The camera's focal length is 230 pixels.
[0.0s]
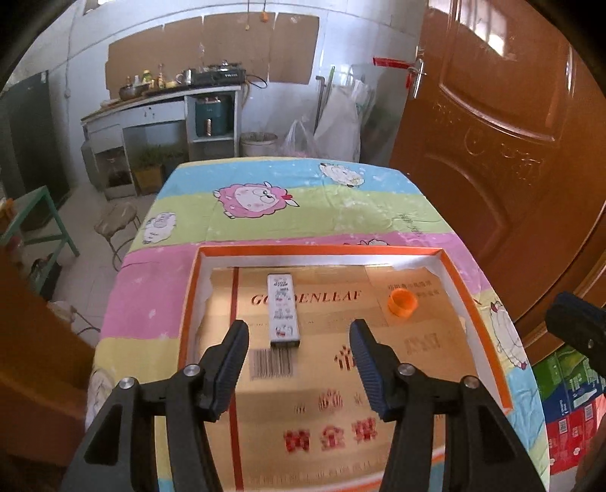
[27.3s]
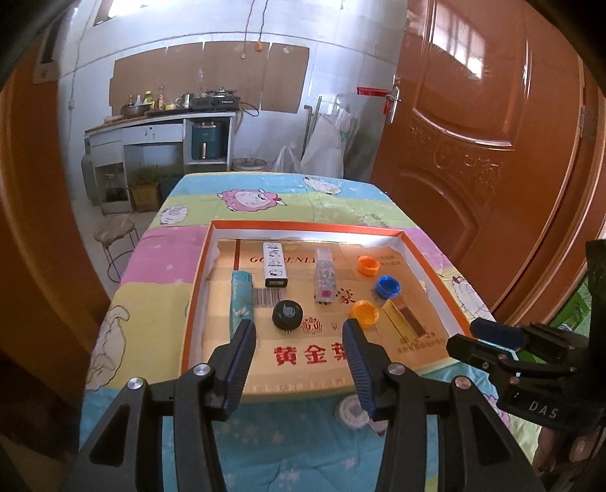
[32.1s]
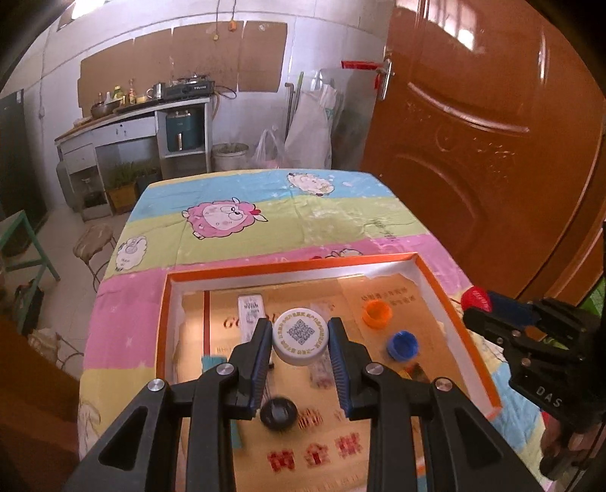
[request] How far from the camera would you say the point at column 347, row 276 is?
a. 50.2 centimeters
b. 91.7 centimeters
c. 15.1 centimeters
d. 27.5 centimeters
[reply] d
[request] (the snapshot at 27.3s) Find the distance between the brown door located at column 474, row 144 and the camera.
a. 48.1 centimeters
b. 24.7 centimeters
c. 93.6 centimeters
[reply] a
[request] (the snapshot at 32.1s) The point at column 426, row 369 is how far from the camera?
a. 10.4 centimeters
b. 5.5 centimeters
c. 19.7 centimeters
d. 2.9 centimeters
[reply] c
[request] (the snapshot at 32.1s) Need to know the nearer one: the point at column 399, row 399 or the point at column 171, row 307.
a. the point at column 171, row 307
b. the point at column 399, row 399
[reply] b
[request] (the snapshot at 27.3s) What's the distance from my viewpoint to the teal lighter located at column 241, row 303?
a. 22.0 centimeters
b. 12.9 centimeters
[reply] a
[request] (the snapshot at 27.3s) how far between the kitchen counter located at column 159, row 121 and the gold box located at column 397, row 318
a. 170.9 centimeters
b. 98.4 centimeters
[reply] a
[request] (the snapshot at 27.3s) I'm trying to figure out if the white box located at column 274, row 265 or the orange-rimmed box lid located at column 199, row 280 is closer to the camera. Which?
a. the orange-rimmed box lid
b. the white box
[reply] a
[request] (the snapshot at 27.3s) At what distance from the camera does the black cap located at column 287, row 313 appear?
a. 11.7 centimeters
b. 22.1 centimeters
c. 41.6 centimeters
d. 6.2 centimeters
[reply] b
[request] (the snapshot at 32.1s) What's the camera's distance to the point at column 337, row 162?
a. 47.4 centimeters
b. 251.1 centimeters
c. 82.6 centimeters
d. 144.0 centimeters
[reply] d
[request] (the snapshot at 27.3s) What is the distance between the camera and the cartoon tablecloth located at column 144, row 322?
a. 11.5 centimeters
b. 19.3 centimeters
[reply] b
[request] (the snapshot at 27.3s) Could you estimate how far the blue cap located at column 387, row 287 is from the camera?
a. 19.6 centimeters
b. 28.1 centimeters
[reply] b
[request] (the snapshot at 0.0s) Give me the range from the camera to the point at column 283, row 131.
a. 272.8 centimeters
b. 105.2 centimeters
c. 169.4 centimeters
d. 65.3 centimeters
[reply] c
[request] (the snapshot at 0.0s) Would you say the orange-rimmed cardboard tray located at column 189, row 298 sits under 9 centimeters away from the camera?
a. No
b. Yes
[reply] a
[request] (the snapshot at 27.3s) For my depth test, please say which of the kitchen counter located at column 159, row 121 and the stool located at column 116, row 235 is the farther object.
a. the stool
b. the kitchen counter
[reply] b
